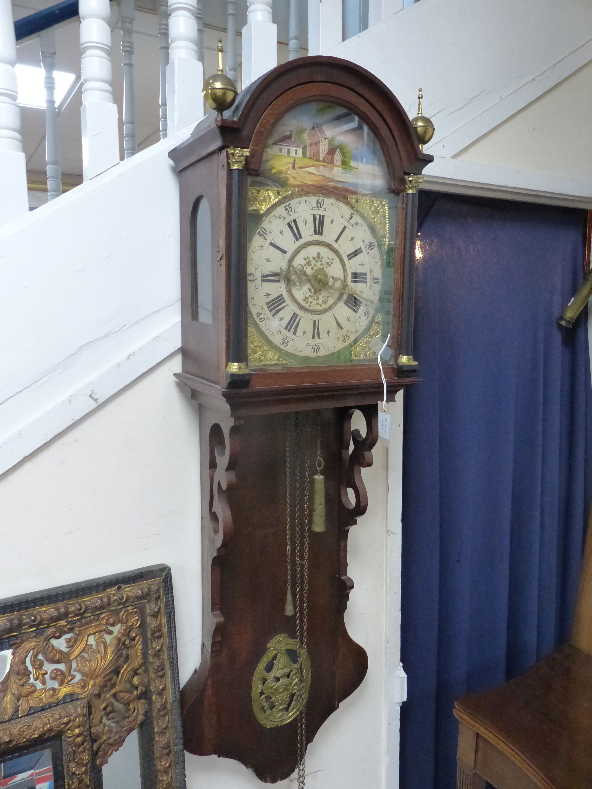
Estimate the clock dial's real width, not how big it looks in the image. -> 24.7 centimetres
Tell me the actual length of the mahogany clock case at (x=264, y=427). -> 122.0 centimetres
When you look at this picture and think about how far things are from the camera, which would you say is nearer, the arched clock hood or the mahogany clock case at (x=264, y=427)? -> The arched clock hood
